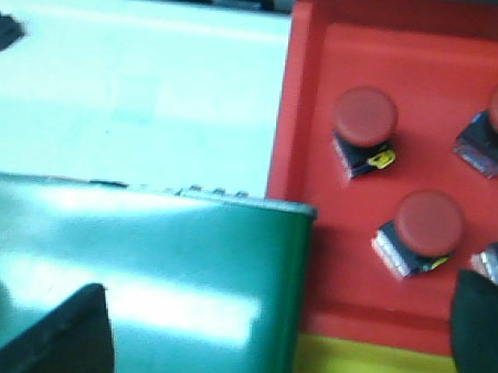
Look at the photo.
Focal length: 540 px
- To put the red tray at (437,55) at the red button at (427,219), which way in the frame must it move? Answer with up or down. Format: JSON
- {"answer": "down"}
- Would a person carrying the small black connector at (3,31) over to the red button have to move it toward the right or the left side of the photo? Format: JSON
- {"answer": "right"}
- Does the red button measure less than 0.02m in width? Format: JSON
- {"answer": false}
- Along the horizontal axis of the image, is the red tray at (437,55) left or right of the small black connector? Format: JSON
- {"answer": "right"}
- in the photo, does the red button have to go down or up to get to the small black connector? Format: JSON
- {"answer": "up"}
